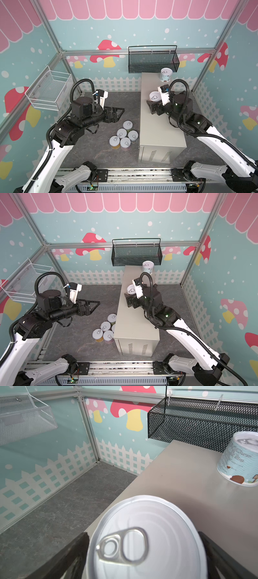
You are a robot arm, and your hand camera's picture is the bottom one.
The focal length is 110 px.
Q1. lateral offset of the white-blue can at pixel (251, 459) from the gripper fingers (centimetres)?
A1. Right by 16.9 centimetres

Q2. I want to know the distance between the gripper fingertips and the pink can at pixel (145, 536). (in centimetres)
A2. Approx. 2.0 centimetres

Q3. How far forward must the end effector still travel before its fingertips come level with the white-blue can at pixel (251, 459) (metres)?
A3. Approx. 0.096 metres

